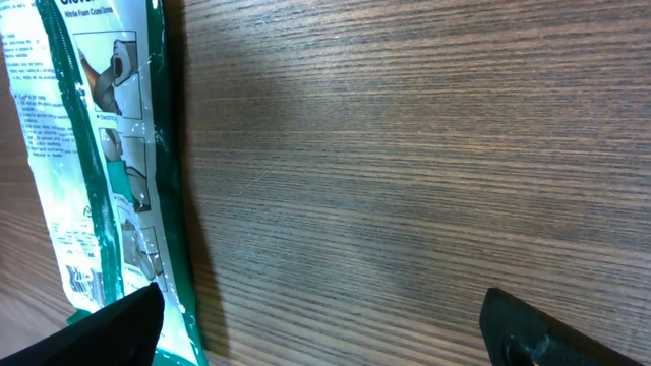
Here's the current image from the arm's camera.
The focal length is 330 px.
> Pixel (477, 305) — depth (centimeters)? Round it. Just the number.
13
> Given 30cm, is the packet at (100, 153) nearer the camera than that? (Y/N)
Y
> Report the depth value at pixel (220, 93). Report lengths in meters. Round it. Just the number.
0.15
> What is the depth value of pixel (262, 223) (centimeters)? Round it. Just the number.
16
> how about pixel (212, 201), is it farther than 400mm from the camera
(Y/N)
N
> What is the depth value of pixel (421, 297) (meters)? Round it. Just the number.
0.14
